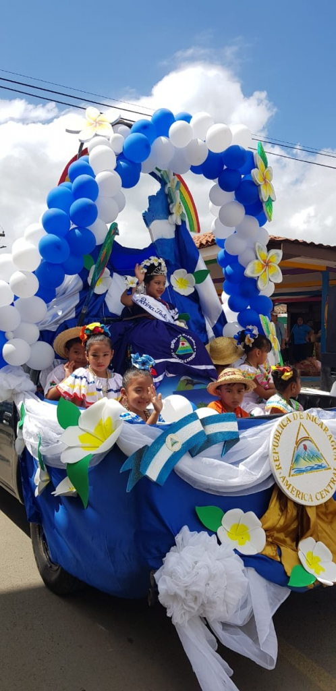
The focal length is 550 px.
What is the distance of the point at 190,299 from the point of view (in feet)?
17.0

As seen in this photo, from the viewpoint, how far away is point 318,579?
95.1 inches

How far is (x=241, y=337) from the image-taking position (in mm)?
4848

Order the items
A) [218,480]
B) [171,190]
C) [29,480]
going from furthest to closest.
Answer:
[171,190]
[29,480]
[218,480]

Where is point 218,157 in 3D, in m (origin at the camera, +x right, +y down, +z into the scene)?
(0.44, -1.63, 4.78)

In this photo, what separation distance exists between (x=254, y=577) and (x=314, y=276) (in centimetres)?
1270

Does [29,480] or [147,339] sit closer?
[29,480]

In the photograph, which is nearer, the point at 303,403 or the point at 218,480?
the point at 218,480

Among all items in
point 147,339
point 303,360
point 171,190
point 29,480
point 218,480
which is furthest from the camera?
point 303,360

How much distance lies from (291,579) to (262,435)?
0.62 m

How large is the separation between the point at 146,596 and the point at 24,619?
30.9 inches

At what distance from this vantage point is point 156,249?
5047 millimetres

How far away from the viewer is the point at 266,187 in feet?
16.1

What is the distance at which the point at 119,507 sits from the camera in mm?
2373

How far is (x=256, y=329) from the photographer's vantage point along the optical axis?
193 inches

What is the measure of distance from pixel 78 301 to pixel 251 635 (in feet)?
9.51

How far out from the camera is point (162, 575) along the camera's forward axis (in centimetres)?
216

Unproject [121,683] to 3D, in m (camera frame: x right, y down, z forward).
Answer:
(-0.20, 1.46, 2.39)

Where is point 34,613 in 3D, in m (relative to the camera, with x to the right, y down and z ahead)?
(-0.73, 1.47, 3.03)

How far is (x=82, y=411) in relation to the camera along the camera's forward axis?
8.21ft

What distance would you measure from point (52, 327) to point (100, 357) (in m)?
0.97

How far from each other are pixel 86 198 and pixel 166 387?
1.47m

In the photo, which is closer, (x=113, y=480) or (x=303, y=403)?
(x=113, y=480)
